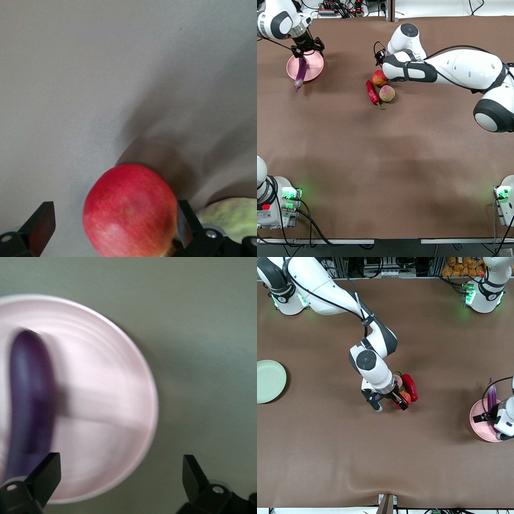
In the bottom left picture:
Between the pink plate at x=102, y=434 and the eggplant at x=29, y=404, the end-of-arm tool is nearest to the pink plate.
